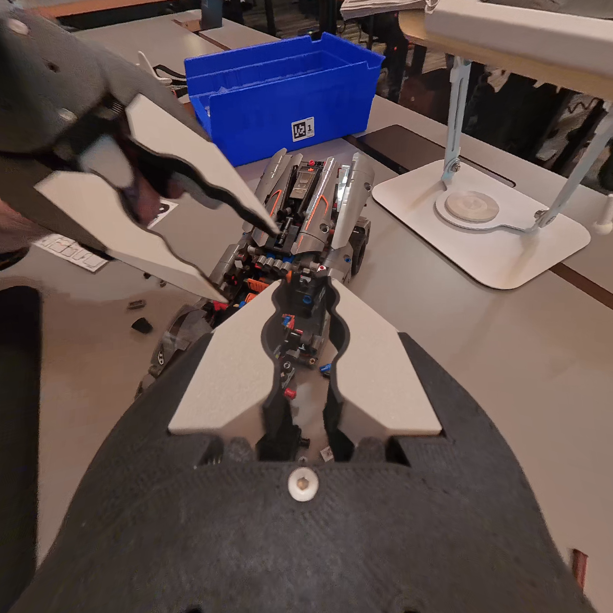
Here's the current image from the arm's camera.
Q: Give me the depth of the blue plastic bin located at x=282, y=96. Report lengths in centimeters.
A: 37.9 cm
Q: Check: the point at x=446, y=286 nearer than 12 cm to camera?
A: no
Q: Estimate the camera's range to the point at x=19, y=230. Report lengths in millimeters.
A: 170 mm
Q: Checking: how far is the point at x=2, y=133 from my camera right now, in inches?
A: 4.7 in
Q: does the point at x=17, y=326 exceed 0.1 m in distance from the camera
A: yes
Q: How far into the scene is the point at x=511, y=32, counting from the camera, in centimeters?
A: 18.8 cm
